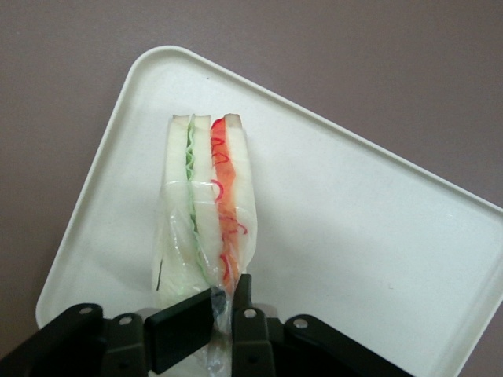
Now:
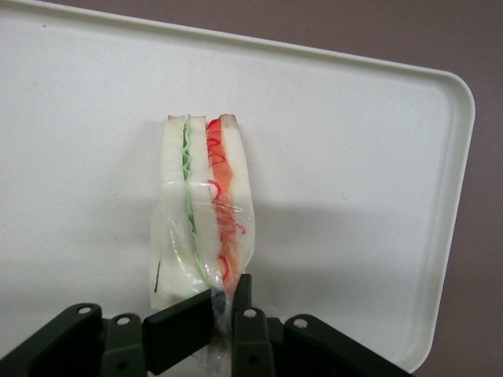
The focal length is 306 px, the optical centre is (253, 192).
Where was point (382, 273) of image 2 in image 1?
[398, 360]
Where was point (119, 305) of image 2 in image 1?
hidden
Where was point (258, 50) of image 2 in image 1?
[366, 147]
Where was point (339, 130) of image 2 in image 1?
[406, 231]
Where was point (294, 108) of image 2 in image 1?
[376, 202]
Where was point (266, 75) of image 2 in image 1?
[365, 168]
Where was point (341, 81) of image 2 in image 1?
[423, 192]
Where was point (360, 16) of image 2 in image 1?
[457, 145]
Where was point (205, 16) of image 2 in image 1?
[333, 108]
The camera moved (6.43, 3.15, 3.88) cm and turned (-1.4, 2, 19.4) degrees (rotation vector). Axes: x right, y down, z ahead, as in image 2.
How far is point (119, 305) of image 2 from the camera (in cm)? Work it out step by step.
Match in image 1: hidden, so can't triangulate
Depth by eye ≈ 23.2 cm
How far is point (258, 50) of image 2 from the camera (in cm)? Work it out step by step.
Match in image 1: (366, 147)
Lens distortion: small
Without the rotation = (366, 147) rotated by (1.4, -2, -19.4) degrees = (332, 107)
Disparity in x = 332 − 258 = 74 px
Pixels from centre = 332 − 253 = 79 px
Depth = (focal length × move right − pixels from centre × move ahead) ÷ disparity = (306 × 6.43 − 79 × 3.88) ÷ 74 = (1967.58 − 306.52) ÷ 74 = 1661.06 ÷ 74 = 22.4 cm
